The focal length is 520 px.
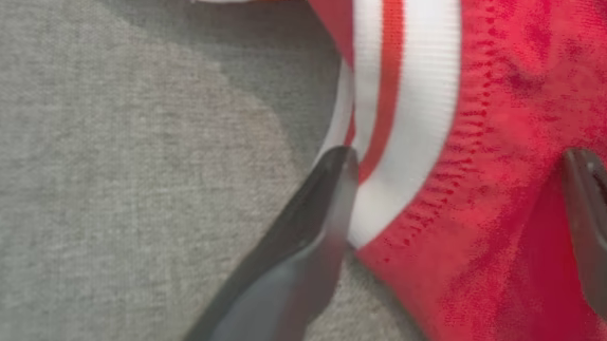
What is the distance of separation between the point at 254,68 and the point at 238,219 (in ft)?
0.13

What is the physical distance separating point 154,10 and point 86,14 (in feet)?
0.05

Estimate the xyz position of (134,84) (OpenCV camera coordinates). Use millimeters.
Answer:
(-34, -18, 120)

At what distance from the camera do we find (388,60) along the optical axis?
90mm

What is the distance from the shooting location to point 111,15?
0.419 feet

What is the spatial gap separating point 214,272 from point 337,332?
25mm

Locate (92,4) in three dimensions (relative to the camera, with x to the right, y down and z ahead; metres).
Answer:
(-0.046, -0.037, 0.128)

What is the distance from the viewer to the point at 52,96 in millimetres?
115

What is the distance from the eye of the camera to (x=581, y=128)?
91 mm

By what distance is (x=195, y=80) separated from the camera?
4.85 inches

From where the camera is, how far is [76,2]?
127 millimetres

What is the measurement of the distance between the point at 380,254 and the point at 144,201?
45 mm

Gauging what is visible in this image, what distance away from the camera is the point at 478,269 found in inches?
3.81

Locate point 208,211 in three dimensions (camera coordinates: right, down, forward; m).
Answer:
(-0.017, 0.008, 0.109)

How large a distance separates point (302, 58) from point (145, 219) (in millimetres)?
53

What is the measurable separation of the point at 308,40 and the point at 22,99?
6.1 cm

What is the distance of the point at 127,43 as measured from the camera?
0.12m

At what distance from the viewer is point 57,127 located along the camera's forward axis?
0.367 feet
